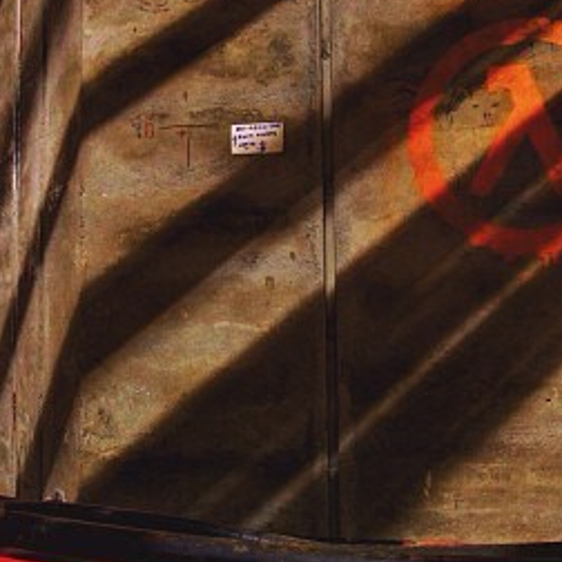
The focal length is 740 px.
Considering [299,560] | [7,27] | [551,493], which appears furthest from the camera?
[7,27]

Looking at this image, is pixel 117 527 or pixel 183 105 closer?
pixel 117 527

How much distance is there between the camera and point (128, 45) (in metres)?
3.50

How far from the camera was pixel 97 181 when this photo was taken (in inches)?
139

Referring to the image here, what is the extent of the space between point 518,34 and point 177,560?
8.39 ft

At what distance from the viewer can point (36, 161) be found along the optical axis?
4047 millimetres

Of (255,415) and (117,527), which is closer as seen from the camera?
(117,527)

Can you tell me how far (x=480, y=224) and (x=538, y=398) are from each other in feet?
2.55

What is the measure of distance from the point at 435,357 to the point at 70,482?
5.96 ft

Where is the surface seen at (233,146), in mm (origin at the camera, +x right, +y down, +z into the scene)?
(-230, -645, 3460)

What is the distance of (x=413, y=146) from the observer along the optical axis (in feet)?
10.9

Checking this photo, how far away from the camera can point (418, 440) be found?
131 inches

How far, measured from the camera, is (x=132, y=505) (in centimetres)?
348

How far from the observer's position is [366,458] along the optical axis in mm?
3360

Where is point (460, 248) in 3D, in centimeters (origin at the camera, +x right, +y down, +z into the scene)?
(79, -15, 332)

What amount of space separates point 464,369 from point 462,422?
0.23 metres

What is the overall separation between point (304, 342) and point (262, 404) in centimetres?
34

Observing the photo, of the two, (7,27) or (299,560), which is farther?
(7,27)

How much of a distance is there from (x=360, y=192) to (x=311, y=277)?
1.46 ft

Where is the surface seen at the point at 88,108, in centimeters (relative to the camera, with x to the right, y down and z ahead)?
(-94, -85, 353)

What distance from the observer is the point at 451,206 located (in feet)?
10.9

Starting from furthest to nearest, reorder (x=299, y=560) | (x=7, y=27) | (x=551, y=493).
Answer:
(x=7, y=27), (x=551, y=493), (x=299, y=560)

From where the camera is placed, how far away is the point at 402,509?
3.32 m
